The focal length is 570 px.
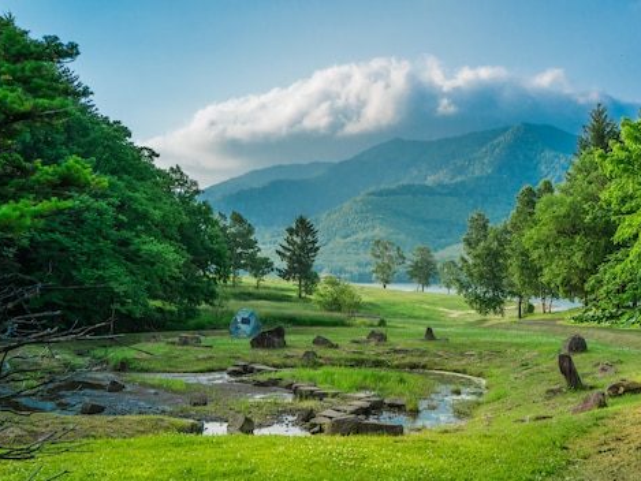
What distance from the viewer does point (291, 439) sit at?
1787 cm

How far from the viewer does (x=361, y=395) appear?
2907cm

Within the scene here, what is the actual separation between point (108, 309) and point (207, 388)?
78.8 ft

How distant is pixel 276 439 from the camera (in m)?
17.9

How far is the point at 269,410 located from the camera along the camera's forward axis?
26.0 meters

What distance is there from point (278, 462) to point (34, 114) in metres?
10.7

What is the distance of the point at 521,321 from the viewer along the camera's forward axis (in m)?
70.8

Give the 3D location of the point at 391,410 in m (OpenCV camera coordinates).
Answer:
(3.33, 8.00, 27.12)

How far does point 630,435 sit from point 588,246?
50.7 m

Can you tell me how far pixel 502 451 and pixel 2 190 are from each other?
14.1m

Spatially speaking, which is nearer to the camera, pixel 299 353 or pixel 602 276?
pixel 299 353

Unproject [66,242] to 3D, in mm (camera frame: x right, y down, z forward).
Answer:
(-19039, 154, 42519)

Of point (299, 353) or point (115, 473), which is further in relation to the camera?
point (299, 353)

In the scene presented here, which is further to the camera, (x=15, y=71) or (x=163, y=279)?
(x=163, y=279)

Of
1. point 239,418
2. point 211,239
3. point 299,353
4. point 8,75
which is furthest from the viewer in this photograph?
point 211,239

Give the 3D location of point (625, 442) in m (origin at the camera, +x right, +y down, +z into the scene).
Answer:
(8.44, 5.59, 16.18)

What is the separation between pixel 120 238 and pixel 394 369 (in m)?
24.9

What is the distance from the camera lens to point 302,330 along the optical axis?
210 ft

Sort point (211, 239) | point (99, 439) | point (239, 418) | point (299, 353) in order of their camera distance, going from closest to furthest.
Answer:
1. point (99, 439)
2. point (239, 418)
3. point (299, 353)
4. point (211, 239)

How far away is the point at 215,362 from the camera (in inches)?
1562

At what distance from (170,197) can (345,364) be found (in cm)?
3362

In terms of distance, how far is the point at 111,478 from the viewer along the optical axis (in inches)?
509

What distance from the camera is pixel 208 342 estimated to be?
163 feet
